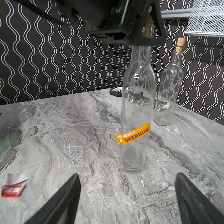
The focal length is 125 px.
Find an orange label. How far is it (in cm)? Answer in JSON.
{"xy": [132, 133], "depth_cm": 23.4}
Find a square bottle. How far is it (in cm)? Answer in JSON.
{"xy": [137, 108], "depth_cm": 21.6}
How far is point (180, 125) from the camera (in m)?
0.500
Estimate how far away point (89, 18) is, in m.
0.129
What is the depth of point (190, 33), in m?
0.483
